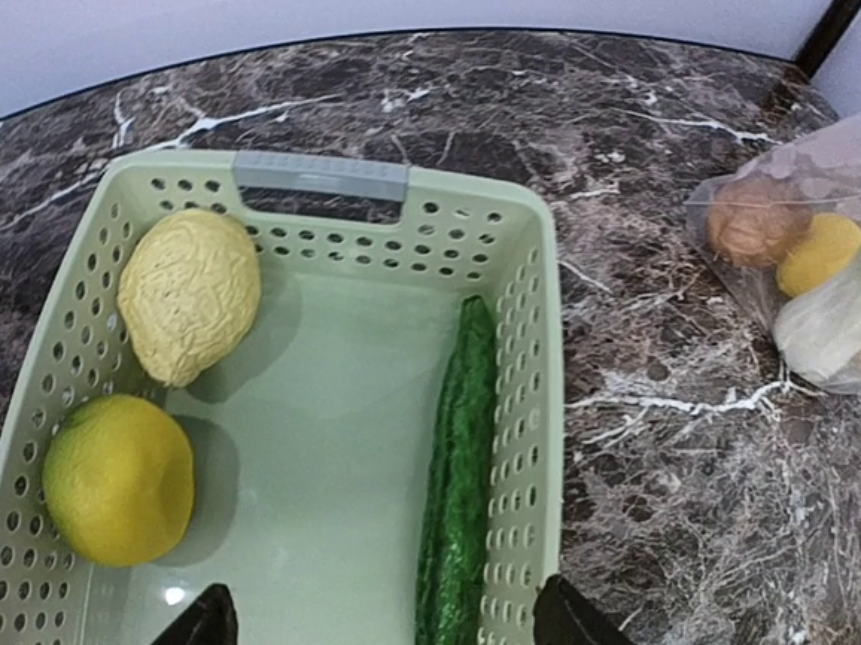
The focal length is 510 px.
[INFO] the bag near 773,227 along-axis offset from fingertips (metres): 0.210
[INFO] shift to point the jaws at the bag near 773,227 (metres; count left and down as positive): [-0.261, -0.047]
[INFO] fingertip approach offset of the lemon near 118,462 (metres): 0.075
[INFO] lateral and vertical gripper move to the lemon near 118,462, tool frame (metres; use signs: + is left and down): [+0.100, +0.026]
